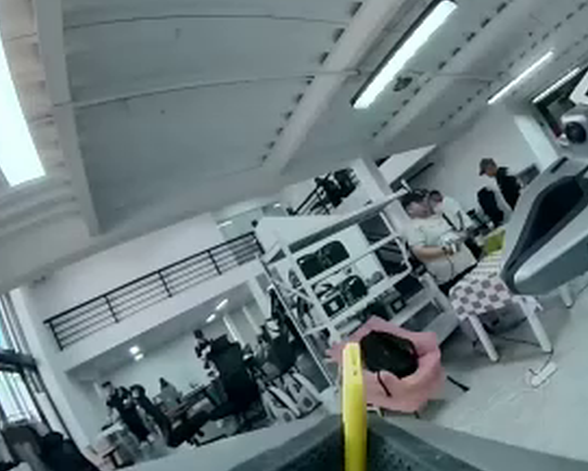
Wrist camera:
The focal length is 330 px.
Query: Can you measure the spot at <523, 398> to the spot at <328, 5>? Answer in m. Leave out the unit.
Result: 4.10
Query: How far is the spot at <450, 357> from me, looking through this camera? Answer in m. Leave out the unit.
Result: 4.18
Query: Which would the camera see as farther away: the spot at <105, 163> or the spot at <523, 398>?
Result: spot at <105, 163>
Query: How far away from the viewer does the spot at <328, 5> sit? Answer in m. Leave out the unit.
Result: 2.75
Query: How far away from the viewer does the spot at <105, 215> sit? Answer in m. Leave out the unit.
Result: 4.03
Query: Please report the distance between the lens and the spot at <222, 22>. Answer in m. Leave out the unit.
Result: 2.45
